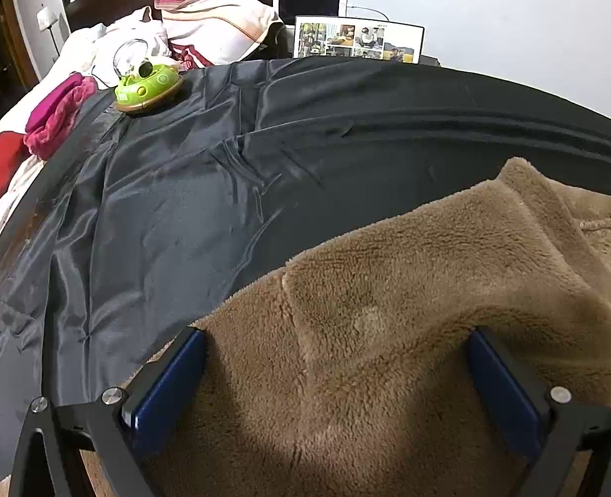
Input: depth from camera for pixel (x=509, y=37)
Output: It's roughly 20.7 in from the lens.
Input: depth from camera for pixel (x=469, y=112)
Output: It's roughly 7.4 in from the lens.
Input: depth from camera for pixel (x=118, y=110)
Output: It's roughly 9.1 in from the lens.
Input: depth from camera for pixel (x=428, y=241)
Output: It's roughly 4.3 in from the lens.
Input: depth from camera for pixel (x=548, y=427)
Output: It's roughly 1.9 in from the lens.
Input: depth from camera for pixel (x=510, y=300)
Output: It's roughly 3.6 in from the lens.
